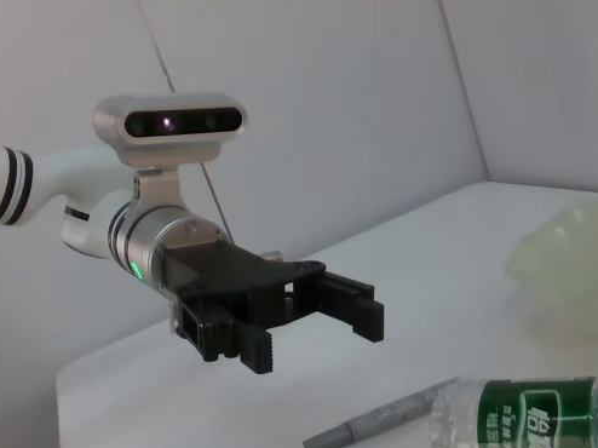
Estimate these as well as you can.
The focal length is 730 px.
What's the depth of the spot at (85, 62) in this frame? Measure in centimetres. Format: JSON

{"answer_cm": 84.3}

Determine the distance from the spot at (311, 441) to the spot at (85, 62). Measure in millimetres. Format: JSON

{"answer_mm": 551}

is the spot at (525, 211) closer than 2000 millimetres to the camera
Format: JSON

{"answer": true}

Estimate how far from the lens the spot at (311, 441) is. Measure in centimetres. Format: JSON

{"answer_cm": 47.7}

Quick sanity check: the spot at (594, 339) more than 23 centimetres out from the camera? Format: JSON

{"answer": true}

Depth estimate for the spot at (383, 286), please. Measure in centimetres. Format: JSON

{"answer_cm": 74.7}

